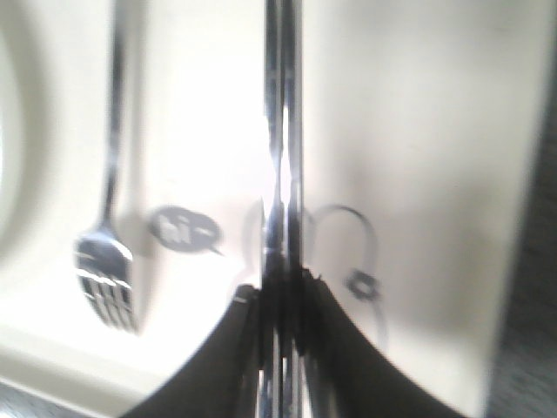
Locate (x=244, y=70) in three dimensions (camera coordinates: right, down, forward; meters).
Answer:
(-0.012, -0.047, 0.156)

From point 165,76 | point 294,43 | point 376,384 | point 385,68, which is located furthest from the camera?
point 165,76

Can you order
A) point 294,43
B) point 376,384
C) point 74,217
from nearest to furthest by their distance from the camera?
point 376,384 < point 294,43 < point 74,217

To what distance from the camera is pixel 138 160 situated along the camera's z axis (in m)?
0.173

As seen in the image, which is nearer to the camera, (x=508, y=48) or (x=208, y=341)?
(x=208, y=341)

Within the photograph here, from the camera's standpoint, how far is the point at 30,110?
18.1 centimetres

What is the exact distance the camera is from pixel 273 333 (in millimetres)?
102

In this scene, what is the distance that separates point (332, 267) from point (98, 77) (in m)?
0.118

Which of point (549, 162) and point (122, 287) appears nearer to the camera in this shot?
point (549, 162)

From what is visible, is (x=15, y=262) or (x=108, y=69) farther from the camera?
(x=15, y=262)

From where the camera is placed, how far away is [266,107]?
121mm

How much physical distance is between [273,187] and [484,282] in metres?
0.082

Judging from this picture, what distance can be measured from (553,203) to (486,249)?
2.4cm

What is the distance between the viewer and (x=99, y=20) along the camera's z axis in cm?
16.7

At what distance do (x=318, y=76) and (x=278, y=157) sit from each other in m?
0.051

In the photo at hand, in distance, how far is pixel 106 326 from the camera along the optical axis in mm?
191

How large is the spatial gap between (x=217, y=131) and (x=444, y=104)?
0.263 feet

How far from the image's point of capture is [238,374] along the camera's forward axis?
0.073 m

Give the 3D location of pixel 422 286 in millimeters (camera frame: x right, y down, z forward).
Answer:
(51, 31, 150)

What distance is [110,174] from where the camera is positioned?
0.177 metres

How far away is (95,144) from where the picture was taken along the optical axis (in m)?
0.177

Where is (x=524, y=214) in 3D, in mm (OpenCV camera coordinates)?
(80, 5, 139)

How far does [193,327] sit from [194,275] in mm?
23
